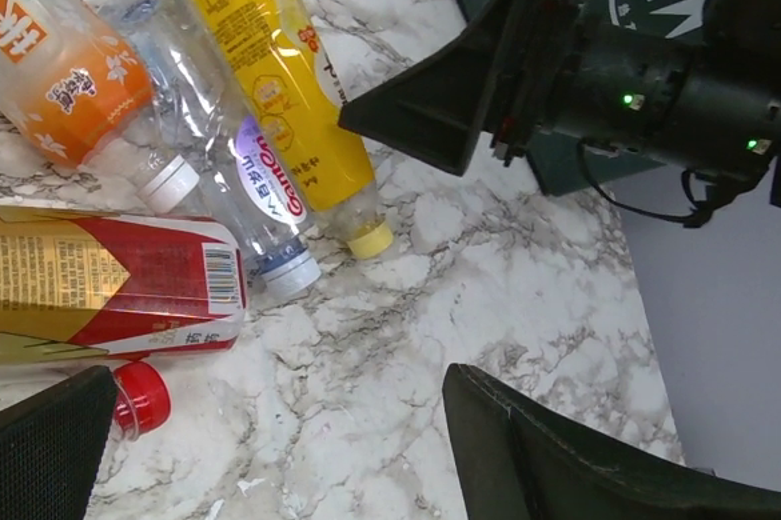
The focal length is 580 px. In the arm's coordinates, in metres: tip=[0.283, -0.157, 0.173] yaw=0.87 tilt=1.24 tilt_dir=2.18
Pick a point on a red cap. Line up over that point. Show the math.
Red cap: at (140, 414)
Going straight down, the gripper lands at: (74, 419)
Error right in the image ≈ 0.013 m
Error up in the image ≈ 0.000 m
Image right, in the arm's axes = (cos(yaw), sin(yaw)) = (cos(0.87), sin(0.87)) = (0.645, 0.764)
Image up, in the arm's axes = (-sin(yaw), cos(yaw)) = (-0.764, 0.645)
Move = error right × image right + error up × image up = 0.013 × (0.645, 0.764) + 0.000 × (-0.764, 0.645) = (0.008, 0.010) m
New position = tip + move = (0.283, -0.157) + (0.008, 0.010) = (0.291, -0.147) m
Distance to move = √(0.008² + 0.010²) = 0.013 m
Lined up already (within 0.02 m)? 0.013 < 0.02, so yes
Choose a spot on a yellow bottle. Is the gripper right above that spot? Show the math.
Yellow bottle: at (255, 14)
Going straight down, the gripper lands at: (74, 419)
Error right in the image ≈ 0.056 m
Error up in the image ≈ 0.221 m
Image right, in the arm's axes = (cos(yaw), sin(yaw)) = (cos(0.87), sin(0.87)) = (0.645, 0.764)
Image up, in the arm's axes = (-sin(yaw), cos(yaw)) = (-0.764, 0.645)
Move = error right × image right + error up × image up = 0.056 × (0.645, 0.764) + 0.221 × (-0.764, 0.645) = (-0.133, 0.185) m
New position = tip + move = (0.283, -0.157) + (-0.133, 0.185) = (0.150, 0.028) m
Distance to move = √((-0.133)² + 0.185²) = 0.228 m
Lined up (within 0.02 m)? 0.228 ≥ 0.02, so no
